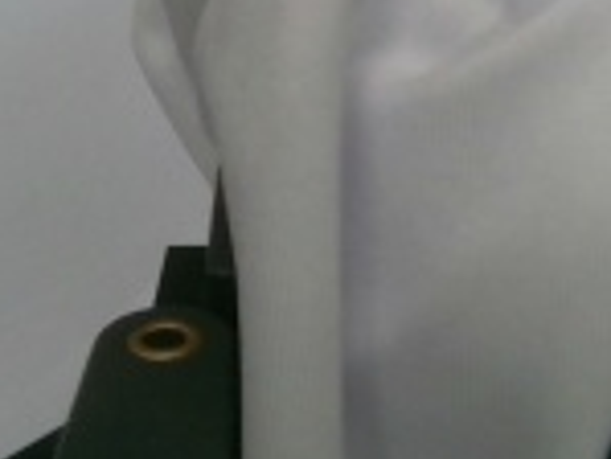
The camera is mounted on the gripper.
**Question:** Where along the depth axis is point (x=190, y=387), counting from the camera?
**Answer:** 7.4 cm.

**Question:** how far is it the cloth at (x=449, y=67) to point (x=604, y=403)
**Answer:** 2.9 cm.

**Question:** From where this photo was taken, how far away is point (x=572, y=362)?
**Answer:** 7.0 cm.

